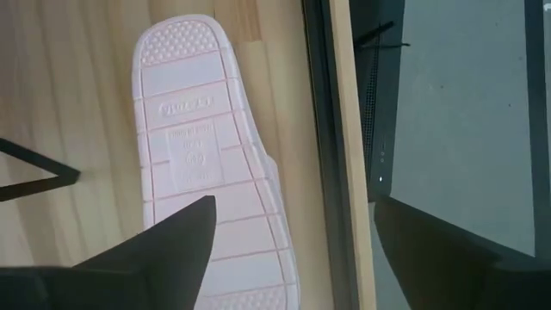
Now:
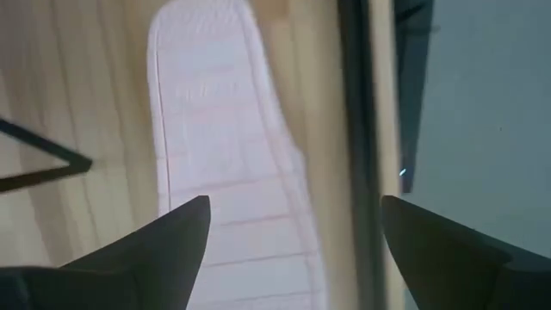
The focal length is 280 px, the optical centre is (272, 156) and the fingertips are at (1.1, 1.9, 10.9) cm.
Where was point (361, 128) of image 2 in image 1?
[328, 137]
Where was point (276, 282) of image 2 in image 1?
[252, 277]
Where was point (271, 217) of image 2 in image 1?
[245, 218]
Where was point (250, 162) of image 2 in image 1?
[226, 169]
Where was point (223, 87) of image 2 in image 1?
[201, 102]
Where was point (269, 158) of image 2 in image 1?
[243, 165]
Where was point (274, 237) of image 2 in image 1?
[248, 236]
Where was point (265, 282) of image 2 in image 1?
[241, 278]
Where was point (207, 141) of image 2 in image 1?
[187, 151]
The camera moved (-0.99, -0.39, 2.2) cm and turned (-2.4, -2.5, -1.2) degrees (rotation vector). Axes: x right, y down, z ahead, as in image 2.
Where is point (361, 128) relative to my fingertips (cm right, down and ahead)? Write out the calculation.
Match in image 1: (328, 137)
Lens distortion: small
Corrected for the turn = (328, 137) rotated by (2.4, 2.5, 1.2) degrees = (342, 126)
Shift in x = 342 - 361 = -19 px
Pixels from centre = 342 - 272 = 70 px
Depth = (focal length × move right - pixels from centre × move ahead) / shift = (280 × (-0.99) - 70 × 2.2) / (-19) = (-277.2 - 154) / (-19) = -431.2 / (-19) = 22.7 cm
Right of the camera = (x - centre x) × depth / focal length = (361 - 272) × 22.7 / 280 = 7.2 cm
Down from the camera = (y - centre y) × depth / focal length = (128 - 156) × 22.7 / 280 = -2.3 cm
From the fingertips = (right, down, depth) - fingertips = (7.2, -2.3, 22.7) - (1.1, 1.9, 10.9) = (6.1, -4.2, 11.8) cm
Between the fingers? no
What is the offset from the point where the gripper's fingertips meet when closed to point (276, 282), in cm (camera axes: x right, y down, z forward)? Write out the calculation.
Match in image 1: (252, 277)
Lens distortion: small
Corrected for the turn = (252, 277) rotated by (2.4, 2.5, 1.2) degrees = (262, 263)
Shift in y = 263 - 282 = -19 px
Pixels from centre = 263 - 156 = 107 px
Depth = (focal length × move down - pixels from centre × move ahead) / shift = (280 × (-0.39) - 107 × 2.2) / (-19) = (-109.2 - 235.4) / (-19) = -344.6 / (-19) = 18.1 cm
Right of the camera = (x - centre x) × depth / focal length = (276 - 272) × 18.1 / 280 = 0.3 cm
Down from the camera = (y - centre y) × depth / focal length = (282 - 156) × 18.1 / 280 = 8.1 cm
From the fingertips = (right, down, depth) - fingertips = (0.3, 8.1, 18.1) - (1.1, 1.9, 10.9) = (-0.8, 6.2, 7.2) cm
Between the fingers? no
